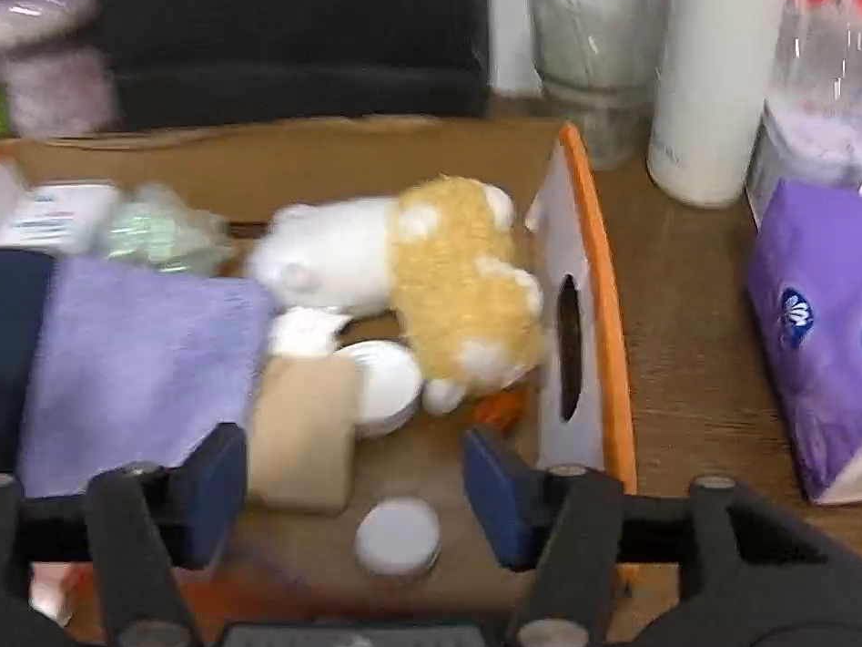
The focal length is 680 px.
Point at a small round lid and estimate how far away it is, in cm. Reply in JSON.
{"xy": [399, 538], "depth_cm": 22.8}
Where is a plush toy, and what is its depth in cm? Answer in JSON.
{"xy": [447, 287], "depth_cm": 26.3}
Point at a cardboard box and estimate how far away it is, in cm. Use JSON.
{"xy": [593, 278], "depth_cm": 23.6}
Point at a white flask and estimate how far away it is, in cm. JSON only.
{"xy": [720, 32], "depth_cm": 29.0}
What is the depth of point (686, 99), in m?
0.327
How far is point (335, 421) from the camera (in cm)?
25.5
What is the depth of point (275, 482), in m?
0.245
